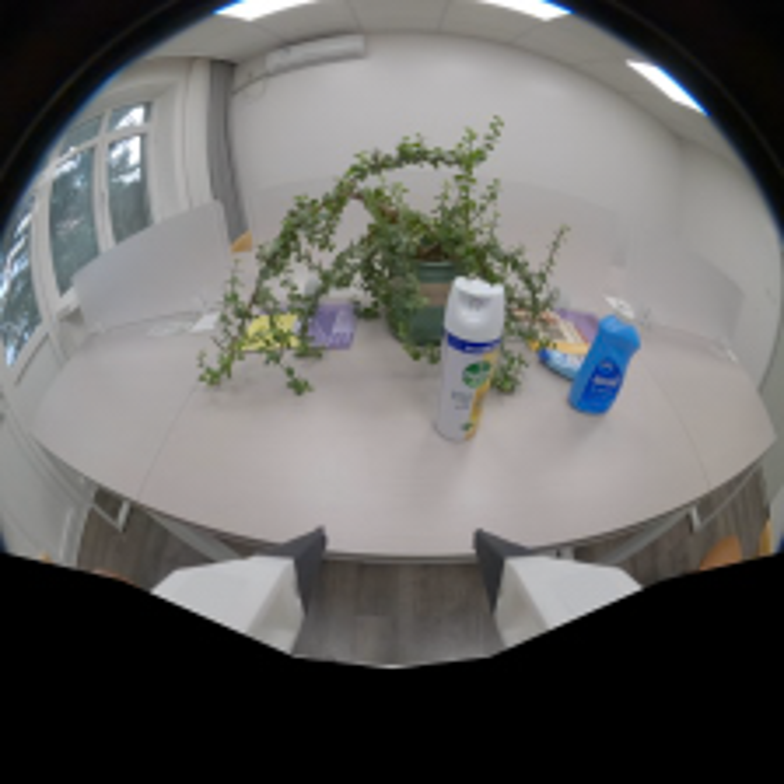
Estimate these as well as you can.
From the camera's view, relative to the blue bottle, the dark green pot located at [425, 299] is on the left.
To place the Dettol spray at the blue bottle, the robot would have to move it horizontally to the right in the image.
